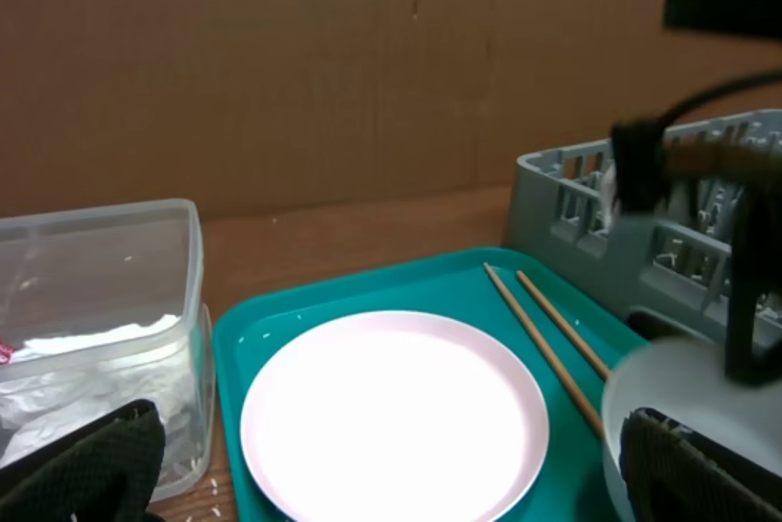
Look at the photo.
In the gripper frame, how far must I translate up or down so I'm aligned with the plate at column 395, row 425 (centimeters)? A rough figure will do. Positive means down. +16
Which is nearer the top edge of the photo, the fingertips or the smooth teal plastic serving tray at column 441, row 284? The smooth teal plastic serving tray at column 441, row 284
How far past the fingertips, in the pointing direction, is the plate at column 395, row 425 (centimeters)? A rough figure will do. 15
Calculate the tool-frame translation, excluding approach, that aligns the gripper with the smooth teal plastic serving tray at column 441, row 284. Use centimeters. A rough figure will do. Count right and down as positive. (+4, +15)
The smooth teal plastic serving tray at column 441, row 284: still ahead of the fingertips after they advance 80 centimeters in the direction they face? Nope
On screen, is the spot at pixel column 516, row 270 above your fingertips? Yep
